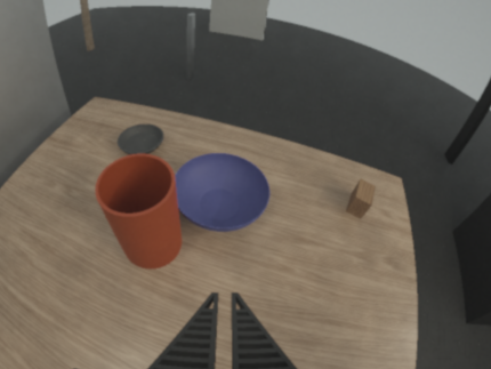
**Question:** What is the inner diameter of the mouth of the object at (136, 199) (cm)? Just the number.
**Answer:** 7.1

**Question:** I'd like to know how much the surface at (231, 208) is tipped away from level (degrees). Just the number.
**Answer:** 1

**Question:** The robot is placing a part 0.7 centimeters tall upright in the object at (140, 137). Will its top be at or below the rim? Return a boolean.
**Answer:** true

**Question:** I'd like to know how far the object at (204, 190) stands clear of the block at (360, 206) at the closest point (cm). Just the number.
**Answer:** 13.3

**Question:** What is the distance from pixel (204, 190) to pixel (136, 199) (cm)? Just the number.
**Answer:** 10.7

